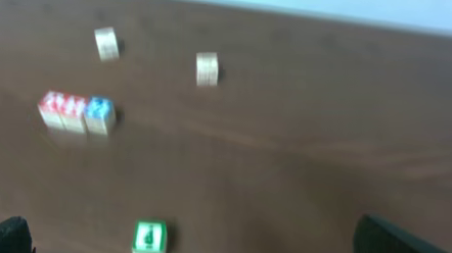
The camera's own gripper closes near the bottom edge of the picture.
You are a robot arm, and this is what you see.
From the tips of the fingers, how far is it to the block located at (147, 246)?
23 centimetres.

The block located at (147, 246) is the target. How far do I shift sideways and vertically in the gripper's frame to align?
Left by 4 centimetres; down by 16 centimetres.

